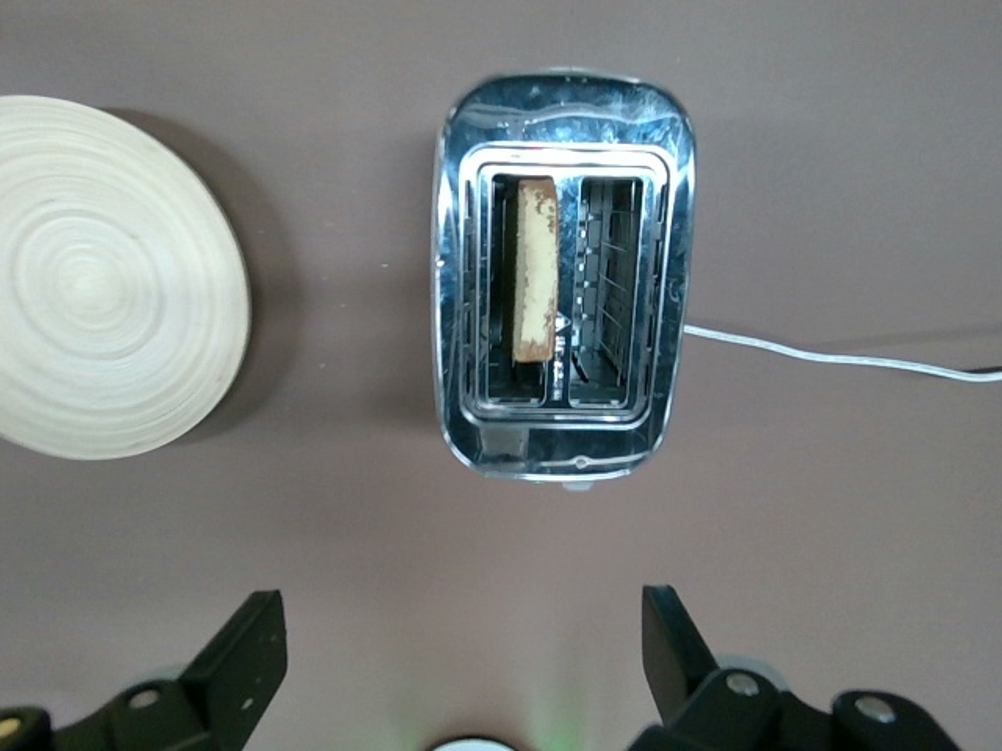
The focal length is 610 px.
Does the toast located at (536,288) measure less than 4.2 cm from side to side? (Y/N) Y
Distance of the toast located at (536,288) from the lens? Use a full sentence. The estimated depth of the toast located at (536,288) from the camera is 33.3 cm.
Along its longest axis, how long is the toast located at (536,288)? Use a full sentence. The span of the toast located at (536,288) along its longest direction is 10.3 cm.
